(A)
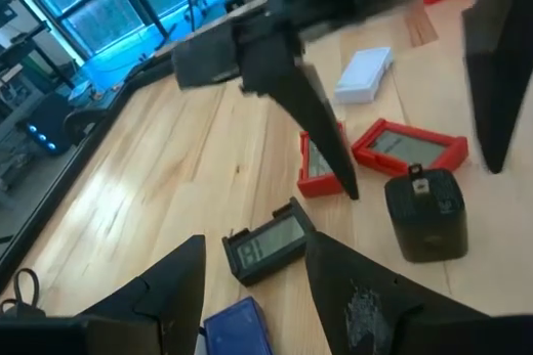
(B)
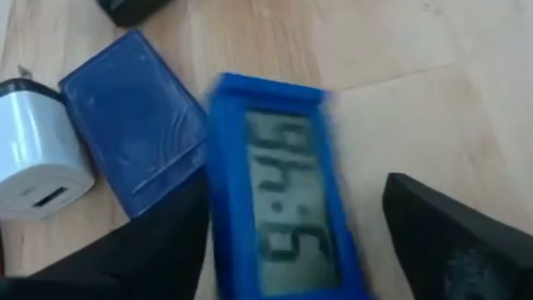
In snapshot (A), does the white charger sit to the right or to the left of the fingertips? Right.
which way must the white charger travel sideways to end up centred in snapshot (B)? Right.
